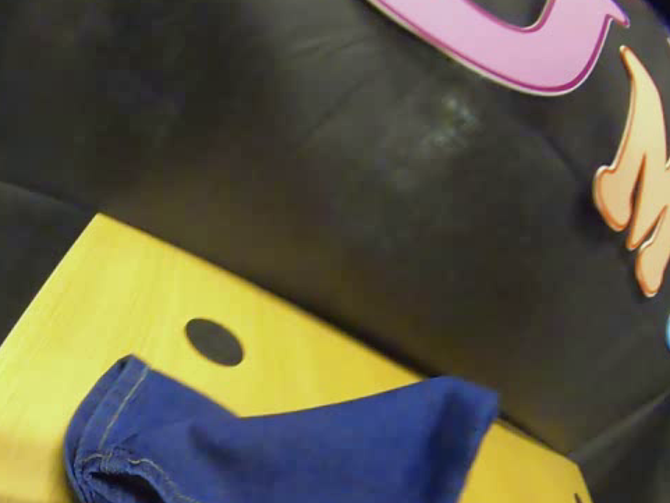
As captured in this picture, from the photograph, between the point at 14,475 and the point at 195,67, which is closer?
the point at 14,475

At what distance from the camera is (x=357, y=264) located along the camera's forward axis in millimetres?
473

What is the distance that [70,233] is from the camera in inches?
15.39

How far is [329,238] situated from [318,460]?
0.29m

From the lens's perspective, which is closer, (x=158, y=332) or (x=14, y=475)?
(x=14, y=475)

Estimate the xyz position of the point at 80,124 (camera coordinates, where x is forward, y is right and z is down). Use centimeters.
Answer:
(34.7, -21.4, -14.2)

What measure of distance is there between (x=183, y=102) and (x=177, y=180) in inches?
3.39

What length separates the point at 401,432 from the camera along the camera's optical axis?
0.20m

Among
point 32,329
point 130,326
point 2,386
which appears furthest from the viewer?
point 130,326

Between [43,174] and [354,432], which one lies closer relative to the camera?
[354,432]

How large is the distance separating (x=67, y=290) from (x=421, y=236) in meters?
0.34

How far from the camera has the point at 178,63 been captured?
34.2 centimetres

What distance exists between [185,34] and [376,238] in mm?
278

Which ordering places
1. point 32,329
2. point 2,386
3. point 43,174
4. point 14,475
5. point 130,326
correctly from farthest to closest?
point 43,174 > point 130,326 > point 32,329 > point 2,386 > point 14,475

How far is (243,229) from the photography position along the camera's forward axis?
17.20 inches

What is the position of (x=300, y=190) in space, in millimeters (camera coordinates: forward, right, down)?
(423, -30, -65)

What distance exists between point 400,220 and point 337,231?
6.6 cm

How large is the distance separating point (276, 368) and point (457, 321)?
0.26 m

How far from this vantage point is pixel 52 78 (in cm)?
31.8

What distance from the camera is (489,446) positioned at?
563 millimetres

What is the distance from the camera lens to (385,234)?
1.506 ft

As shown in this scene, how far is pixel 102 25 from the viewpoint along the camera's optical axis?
30.9 centimetres

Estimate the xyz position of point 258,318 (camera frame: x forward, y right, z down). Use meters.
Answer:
(0.423, -0.074, 0.073)
